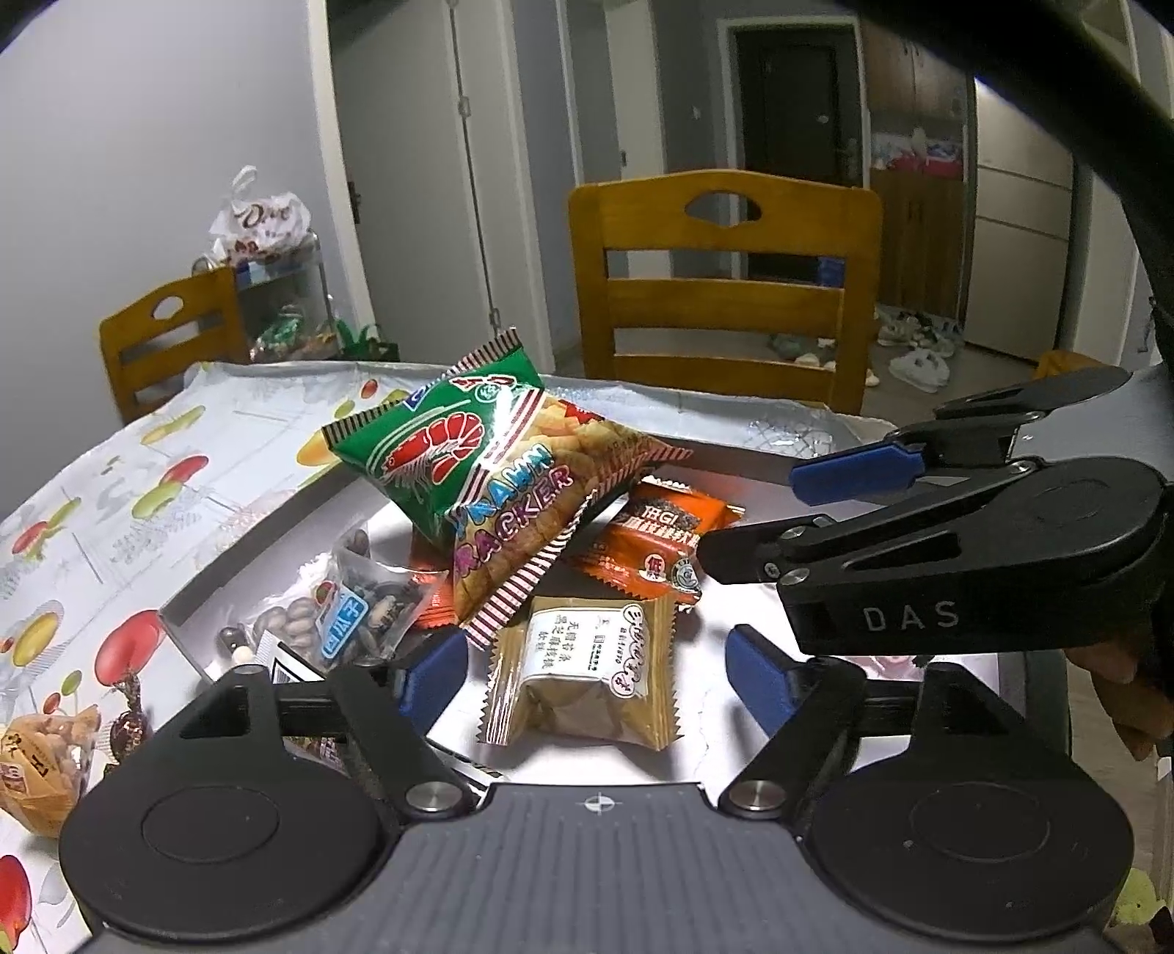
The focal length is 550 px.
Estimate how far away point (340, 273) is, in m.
1.471
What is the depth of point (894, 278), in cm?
280.9
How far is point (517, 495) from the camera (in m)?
0.190
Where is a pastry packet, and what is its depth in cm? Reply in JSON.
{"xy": [580, 667], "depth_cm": 15.8}
